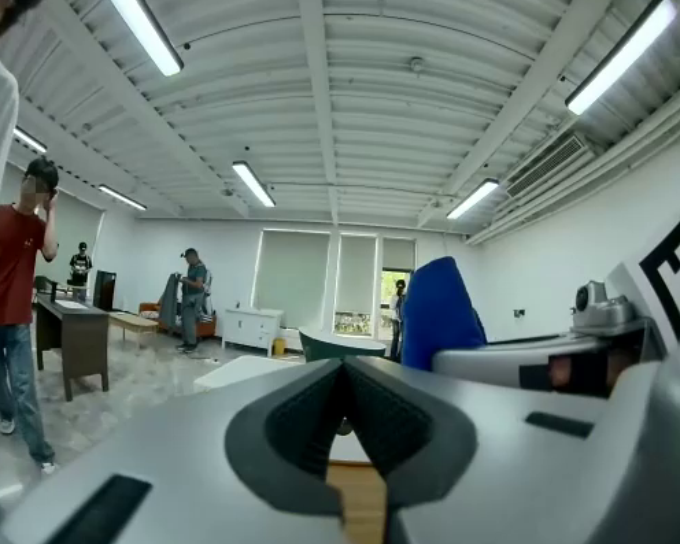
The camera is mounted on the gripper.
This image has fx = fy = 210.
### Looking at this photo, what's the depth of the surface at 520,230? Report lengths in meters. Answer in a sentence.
The distance from the camera to the surface at 520,230 is 3.01 m.

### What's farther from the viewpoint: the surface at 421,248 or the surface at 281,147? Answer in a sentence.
Checking the surface at 421,248 against the surface at 281,147, the farther from the camera turns out to be the surface at 421,248.

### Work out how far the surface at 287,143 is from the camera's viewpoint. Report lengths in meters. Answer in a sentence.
In this image, the depth of the surface at 287,143 is roughly 2.17 m.

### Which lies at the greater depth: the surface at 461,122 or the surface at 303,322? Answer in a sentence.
Measured from the camera, the farther of the surface at 461,122 and the surface at 303,322 is the surface at 303,322.

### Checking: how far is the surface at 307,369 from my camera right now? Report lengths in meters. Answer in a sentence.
The distance between the lens and the surface at 307,369 is 0.10 m.

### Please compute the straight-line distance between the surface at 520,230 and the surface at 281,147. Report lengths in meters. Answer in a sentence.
From the surface at 520,230 to the surface at 281,147 it is 4.15 m.

